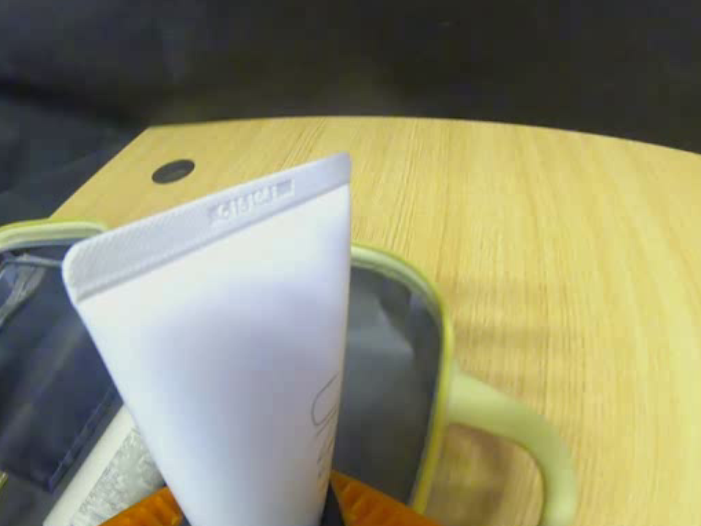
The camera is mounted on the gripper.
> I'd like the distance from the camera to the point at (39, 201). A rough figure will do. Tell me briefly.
Close to 0.55 m.
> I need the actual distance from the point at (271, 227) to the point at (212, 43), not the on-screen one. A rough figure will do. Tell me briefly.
0.46 m or so.
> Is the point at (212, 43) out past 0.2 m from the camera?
Yes
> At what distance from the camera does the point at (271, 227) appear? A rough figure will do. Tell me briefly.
Estimated at 0.06 m.
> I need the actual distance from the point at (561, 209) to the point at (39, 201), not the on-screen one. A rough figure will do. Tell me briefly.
~0.68 m
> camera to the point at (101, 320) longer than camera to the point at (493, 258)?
No
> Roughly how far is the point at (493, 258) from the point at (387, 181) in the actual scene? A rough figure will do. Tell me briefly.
Approximately 0.14 m.
